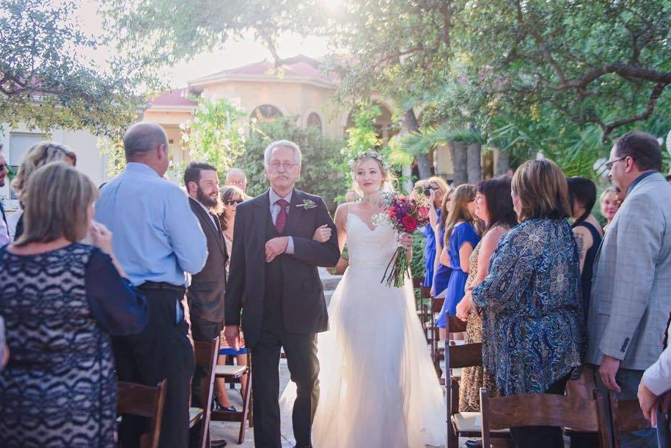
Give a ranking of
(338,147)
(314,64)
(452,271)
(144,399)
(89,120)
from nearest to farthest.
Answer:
(144,399) < (452,271) < (89,120) < (338,147) < (314,64)

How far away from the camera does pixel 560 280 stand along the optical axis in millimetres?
4027

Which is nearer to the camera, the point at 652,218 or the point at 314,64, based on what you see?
the point at 652,218

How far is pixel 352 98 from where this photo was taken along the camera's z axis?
9771 mm

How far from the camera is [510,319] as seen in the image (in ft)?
13.7

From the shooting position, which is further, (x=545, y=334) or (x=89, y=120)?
(x=89, y=120)

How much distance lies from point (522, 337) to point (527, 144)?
40.1ft

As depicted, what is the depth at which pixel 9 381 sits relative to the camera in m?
2.85

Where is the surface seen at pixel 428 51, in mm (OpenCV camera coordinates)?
(1195, -2207, 8902)

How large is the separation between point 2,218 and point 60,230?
2.24 m

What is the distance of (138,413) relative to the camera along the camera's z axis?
338 cm

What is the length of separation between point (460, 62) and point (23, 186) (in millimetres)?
8462

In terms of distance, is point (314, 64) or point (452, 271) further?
point (314, 64)

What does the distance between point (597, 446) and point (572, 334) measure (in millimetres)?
822

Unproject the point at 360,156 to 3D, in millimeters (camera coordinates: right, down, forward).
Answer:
(218, -593, 6060)

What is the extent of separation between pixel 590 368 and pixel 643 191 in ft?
3.96

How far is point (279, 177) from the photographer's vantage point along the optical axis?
528 cm

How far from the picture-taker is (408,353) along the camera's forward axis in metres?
5.69

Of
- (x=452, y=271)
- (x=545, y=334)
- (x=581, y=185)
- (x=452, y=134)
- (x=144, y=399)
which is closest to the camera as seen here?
(x=144, y=399)

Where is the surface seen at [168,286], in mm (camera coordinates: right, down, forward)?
(-958, 355, 3976)

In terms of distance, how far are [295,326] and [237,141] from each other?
1320 cm

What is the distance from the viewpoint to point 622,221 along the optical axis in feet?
13.0

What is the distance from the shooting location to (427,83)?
30.9ft
